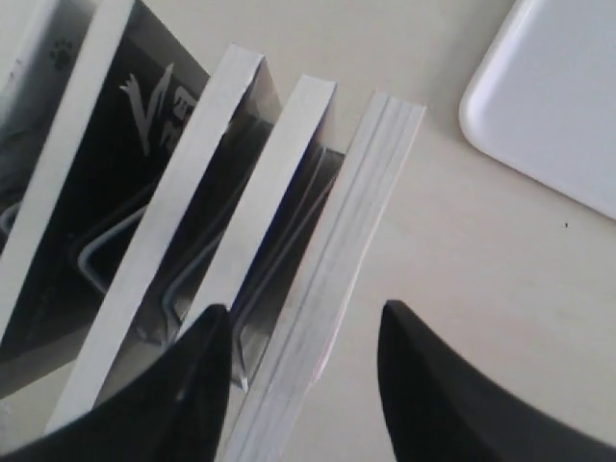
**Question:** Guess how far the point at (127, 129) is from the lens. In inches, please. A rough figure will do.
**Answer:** 7 inches, roughly.

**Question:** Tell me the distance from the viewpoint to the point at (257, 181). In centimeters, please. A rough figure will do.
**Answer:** Roughly 14 centimeters from the viewpoint.

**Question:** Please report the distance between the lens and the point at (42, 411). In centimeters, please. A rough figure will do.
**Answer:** It's roughly 37 centimeters from the lens.

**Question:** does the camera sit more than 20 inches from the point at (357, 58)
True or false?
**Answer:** False

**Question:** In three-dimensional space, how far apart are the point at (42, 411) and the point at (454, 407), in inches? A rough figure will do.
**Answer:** ~15 inches

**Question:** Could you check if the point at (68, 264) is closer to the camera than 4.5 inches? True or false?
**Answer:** False

